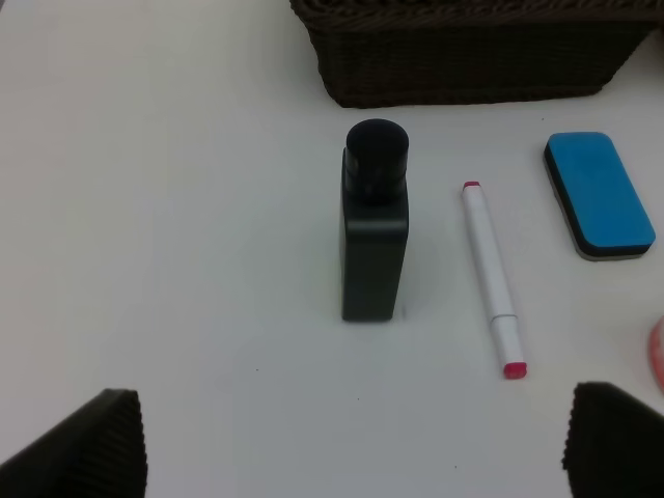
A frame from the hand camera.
Determine the physical width of the marker. Give it in mm. Number only.
17
which one closer to camera, the pump bottle or the marker?
pump bottle
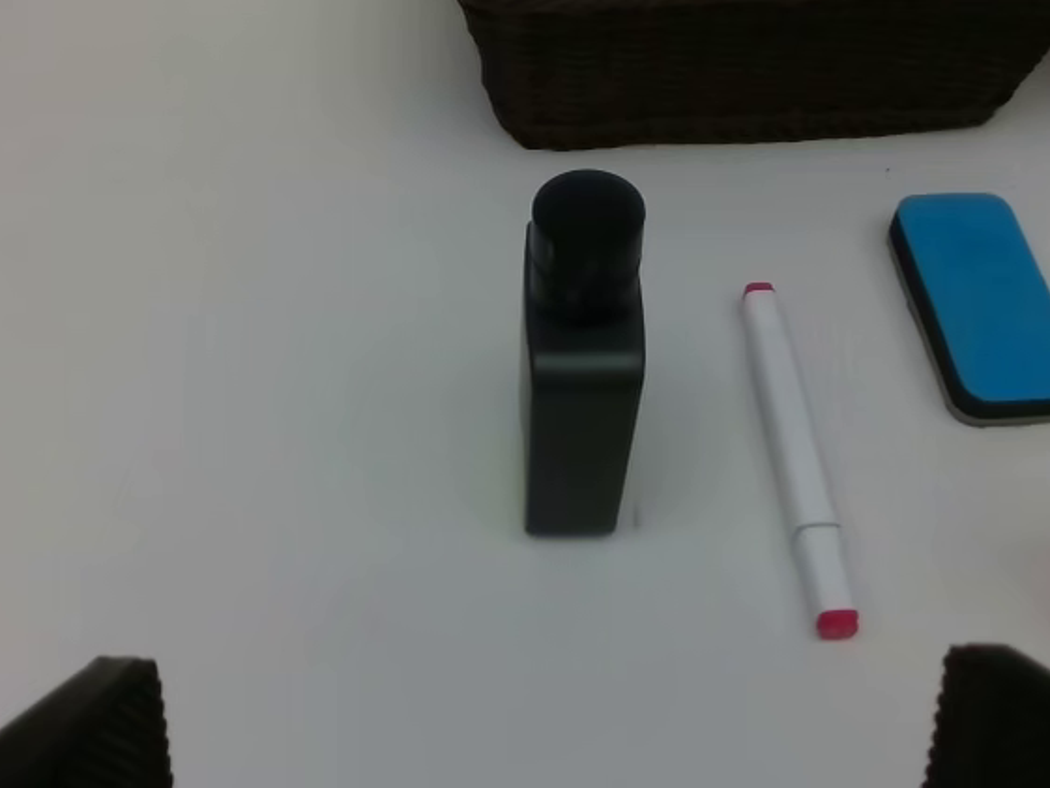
which one closer to camera, the marker or the pump bottle?
pump bottle
